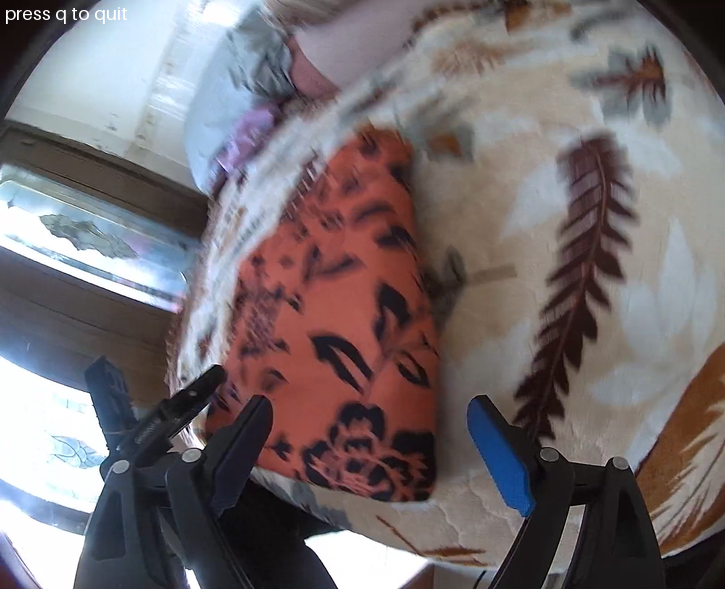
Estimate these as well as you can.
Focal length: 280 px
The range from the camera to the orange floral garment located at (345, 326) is 16.0 centimetres.
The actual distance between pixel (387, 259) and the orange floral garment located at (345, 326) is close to 4.6 centimetres.
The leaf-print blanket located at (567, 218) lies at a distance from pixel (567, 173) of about 4.0 centimetres.
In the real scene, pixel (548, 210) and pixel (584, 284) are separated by 5.5 centimetres, point to point.
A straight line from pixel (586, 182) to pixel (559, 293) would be 8.5 centimetres long.
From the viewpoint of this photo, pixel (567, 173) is 13.5 centimetres away.
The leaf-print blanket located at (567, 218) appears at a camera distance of 13.2 centimetres.
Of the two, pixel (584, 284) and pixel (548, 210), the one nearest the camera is pixel (584, 284).
